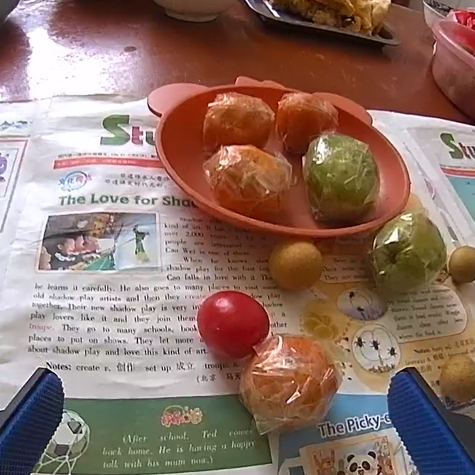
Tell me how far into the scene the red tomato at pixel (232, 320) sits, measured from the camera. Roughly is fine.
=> Estimated at 16 cm.
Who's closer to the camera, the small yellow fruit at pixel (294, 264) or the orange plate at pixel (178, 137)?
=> That's the small yellow fruit.
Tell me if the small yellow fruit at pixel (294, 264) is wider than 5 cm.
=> no
